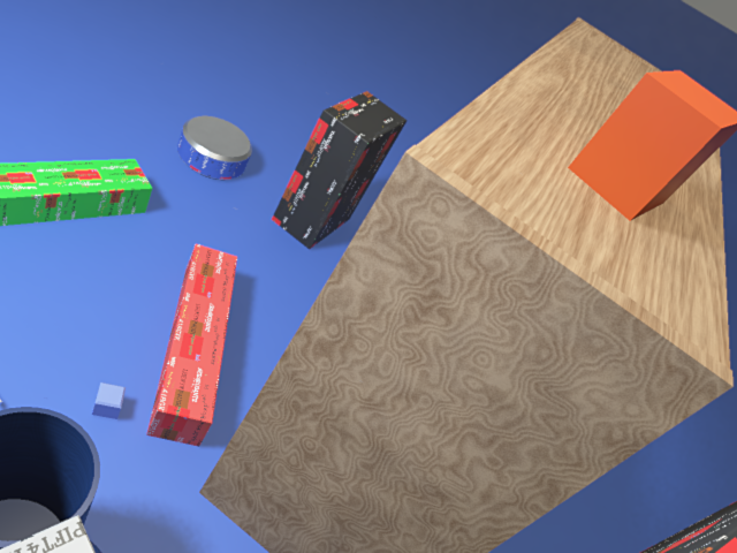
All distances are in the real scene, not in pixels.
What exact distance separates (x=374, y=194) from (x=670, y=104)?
58.0 centimetres

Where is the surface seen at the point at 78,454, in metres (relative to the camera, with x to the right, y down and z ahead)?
(-0.164, 0.101, 0.341)

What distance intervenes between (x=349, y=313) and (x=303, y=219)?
39.5cm

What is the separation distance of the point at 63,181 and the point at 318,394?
14.31 inches

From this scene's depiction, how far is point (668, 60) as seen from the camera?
2.52 m

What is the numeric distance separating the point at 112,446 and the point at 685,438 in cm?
68.0

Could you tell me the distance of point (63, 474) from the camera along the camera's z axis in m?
0.36

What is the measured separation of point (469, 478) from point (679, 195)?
0.21m

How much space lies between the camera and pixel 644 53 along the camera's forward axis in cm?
240.9

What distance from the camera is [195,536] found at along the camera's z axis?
434 mm

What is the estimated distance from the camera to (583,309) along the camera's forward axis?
0.855 feet

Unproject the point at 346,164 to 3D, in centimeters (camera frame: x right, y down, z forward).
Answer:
(-2.4, -11.6, 64.0)

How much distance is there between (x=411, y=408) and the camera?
0.33 meters

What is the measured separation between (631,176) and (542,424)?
12.9 centimetres

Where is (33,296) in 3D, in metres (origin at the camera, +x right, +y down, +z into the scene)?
(-0.281, 0.017, 0.504)

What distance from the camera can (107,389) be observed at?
1.500ft

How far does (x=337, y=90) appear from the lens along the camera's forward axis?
103.1 centimetres

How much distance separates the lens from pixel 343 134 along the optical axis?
0.63m
